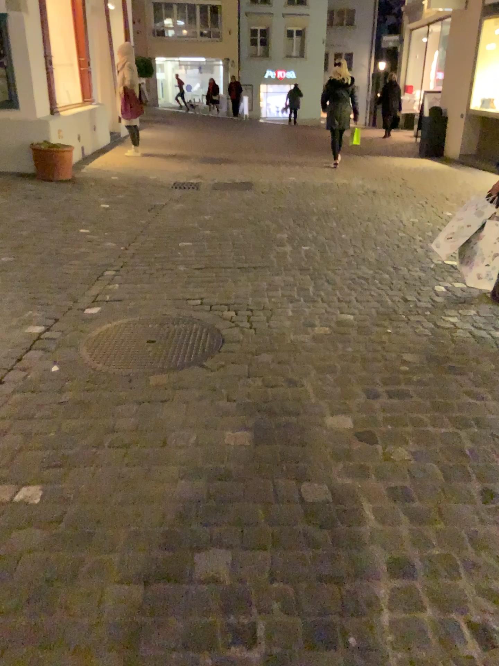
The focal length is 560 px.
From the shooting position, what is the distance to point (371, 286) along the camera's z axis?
3.67m

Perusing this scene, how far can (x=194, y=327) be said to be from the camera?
3.05 metres

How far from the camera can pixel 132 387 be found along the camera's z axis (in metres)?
2.46

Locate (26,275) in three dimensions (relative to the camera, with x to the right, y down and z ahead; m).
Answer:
(-1.52, -0.34, 3.79)

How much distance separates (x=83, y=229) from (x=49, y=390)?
277cm

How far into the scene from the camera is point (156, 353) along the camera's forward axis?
109 inches

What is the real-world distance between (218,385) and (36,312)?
138cm

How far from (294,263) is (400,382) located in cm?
184

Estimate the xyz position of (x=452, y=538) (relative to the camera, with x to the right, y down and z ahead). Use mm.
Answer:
(603, 629, 1643)

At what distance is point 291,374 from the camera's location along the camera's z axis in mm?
2553

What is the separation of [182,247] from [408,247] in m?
1.88

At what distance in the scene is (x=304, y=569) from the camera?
153 centimetres

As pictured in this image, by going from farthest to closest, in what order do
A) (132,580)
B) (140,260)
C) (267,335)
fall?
(140,260) → (267,335) → (132,580)

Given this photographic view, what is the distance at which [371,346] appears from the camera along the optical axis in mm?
2812

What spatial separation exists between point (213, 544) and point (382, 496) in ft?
1.90

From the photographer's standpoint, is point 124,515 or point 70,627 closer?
point 70,627

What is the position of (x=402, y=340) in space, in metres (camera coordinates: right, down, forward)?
(0.80, 0.08, 2.88)

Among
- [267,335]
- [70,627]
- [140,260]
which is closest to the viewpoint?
[70,627]

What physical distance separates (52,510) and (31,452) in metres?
0.35

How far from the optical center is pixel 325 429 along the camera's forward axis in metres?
2.16

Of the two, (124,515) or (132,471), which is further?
(132,471)

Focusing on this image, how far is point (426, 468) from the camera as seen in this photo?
6.38 feet

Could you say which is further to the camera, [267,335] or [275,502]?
[267,335]
